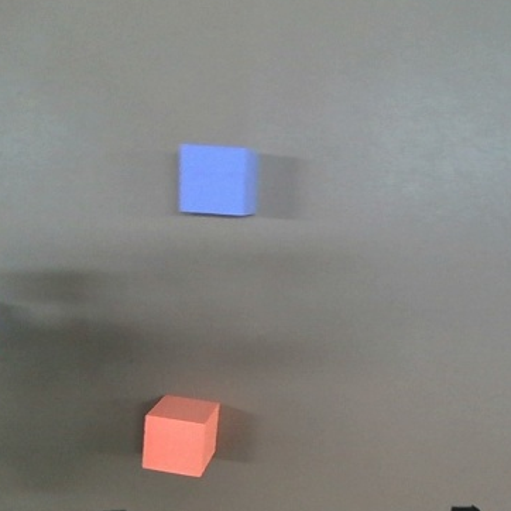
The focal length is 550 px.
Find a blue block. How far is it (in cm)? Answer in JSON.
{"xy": [218, 175], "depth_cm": 49.0}
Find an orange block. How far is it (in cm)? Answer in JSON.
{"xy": [179, 424], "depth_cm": 55.4}
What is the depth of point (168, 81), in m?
0.531
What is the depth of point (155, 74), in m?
0.530
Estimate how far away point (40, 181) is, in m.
0.564
